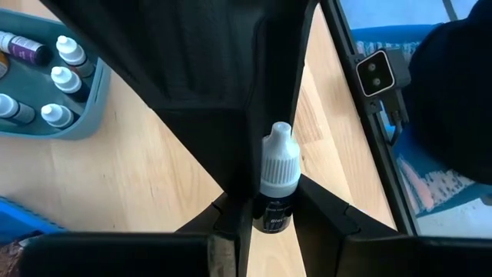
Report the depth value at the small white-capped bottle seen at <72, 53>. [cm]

20.9 cm

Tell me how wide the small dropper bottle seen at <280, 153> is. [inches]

0.5 in

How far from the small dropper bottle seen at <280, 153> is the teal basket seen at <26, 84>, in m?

0.272 m

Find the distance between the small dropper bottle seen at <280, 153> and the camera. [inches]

3.1 in

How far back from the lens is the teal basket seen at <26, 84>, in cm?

23.1 cm

